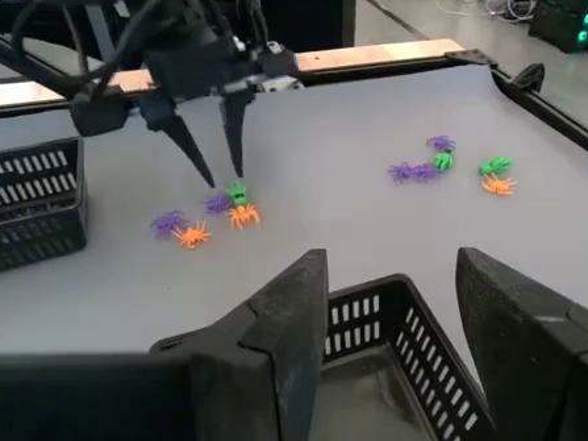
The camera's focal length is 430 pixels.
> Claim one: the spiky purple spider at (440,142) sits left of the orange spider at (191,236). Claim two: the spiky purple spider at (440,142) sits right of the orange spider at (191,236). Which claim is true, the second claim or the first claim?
the second claim
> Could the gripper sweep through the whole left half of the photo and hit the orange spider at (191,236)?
yes
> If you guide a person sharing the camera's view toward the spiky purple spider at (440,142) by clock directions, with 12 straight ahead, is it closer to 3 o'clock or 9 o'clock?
3 o'clock
